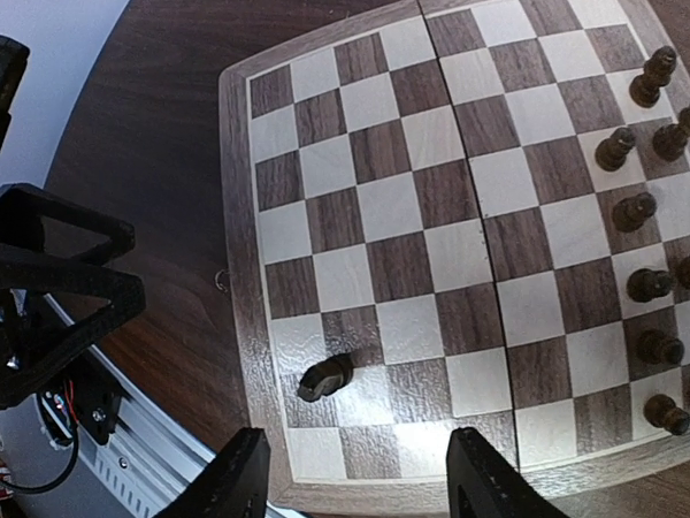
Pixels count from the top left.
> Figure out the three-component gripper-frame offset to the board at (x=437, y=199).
right: 4.0 cm, then up: 3.1 cm, then forward: 11.6 cm
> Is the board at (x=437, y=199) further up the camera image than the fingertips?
yes
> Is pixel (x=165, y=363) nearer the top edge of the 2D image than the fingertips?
yes
